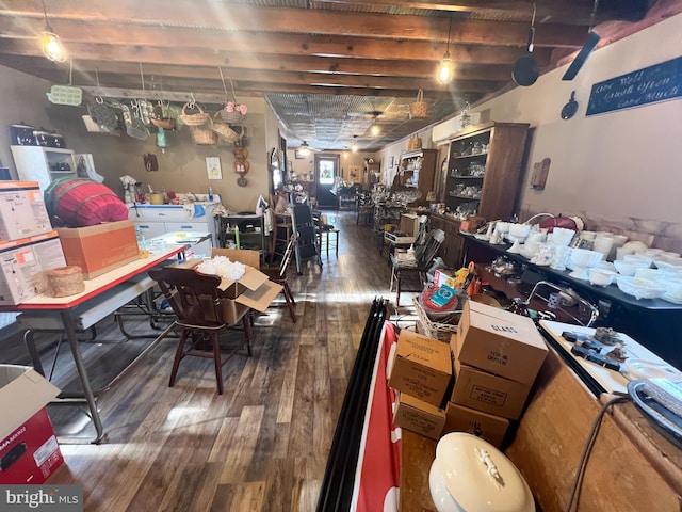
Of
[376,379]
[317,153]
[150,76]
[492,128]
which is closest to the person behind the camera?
[376,379]

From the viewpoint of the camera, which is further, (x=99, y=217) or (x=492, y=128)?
(x=492, y=128)

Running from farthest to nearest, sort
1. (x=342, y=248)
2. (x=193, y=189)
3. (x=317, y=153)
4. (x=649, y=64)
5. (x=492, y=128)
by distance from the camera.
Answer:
(x=317, y=153) → (x=342, y=248) → (x=193, y=189) → (x=492, y=128) → (x=649, y=64)

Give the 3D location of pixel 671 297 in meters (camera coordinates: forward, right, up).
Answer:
(1.36, 1.66, -0.21)

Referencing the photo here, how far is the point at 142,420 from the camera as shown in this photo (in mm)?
1688

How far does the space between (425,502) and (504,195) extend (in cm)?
329

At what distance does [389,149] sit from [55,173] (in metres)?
9.01

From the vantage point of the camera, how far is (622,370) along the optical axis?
79 centimetres

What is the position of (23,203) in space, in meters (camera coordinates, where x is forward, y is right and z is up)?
(1.39, -1.64, 0.27)

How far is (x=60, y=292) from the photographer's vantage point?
1.43 metres

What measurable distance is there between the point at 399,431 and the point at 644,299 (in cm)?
143

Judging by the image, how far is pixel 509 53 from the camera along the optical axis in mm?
2879

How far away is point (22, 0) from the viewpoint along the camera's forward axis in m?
2.17

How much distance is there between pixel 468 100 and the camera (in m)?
4.47

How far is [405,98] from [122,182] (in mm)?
4922

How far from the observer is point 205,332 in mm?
1941

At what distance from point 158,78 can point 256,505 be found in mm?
5260

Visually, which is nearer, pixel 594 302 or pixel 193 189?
pixel 594 302

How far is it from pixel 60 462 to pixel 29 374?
507 millimetres

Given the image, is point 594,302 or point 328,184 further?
point 328,184

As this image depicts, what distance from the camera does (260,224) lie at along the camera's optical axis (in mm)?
4570

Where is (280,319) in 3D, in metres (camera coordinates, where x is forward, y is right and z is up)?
(2.92, -0.65, -0.69)

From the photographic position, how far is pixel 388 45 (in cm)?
279
